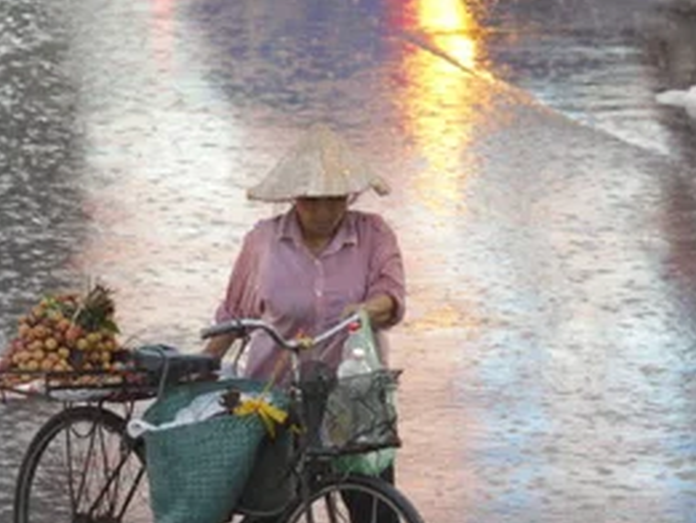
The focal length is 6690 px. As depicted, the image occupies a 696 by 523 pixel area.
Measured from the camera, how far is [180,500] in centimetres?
1716

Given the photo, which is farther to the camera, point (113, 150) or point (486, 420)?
point (113, 150)

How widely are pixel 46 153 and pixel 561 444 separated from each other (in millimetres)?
8864

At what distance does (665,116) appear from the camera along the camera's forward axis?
32626 millimetres

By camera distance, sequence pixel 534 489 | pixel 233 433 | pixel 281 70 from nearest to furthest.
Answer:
pixel 233 433, pixel 534 489, pixel 281 70

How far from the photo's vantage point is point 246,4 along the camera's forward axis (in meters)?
38.2

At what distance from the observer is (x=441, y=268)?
2660 cm

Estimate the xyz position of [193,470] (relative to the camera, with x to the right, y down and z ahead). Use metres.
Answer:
(-0.39, 0.53, 17.05)

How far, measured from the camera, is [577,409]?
893 inches

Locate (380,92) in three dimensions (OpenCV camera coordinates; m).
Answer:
(0.16, -0.84, 33.36)

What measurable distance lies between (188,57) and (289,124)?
331cm

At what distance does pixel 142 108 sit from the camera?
32.5 m

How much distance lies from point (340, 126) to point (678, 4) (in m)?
7.33

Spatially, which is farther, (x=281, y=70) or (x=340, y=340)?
(x=281, y=70)

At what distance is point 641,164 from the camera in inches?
1201

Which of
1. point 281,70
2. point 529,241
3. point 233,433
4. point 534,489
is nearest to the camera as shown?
point 233,433

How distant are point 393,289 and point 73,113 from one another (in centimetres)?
1443

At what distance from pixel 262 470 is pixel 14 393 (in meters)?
0.73

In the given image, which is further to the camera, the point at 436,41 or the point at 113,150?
the point at 436,41

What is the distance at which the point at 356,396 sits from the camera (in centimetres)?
1658

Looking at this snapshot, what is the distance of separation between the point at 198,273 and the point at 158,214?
74.9 inches

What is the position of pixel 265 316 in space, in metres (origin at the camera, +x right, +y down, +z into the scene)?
(-0.22, 0.15, 18.01)

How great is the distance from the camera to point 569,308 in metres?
25.4
